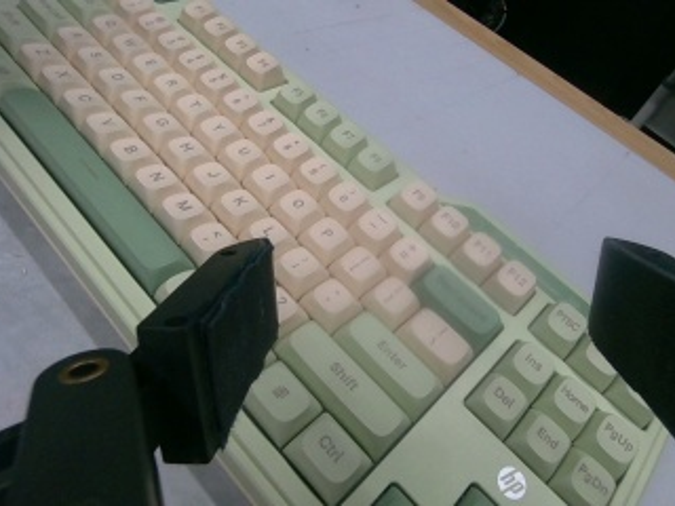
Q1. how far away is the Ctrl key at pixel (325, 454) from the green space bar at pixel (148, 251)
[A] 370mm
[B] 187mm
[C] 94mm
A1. C

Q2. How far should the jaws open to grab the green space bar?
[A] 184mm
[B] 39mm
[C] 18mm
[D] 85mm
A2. C

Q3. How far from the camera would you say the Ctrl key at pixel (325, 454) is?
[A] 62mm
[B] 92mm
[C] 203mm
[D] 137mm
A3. D

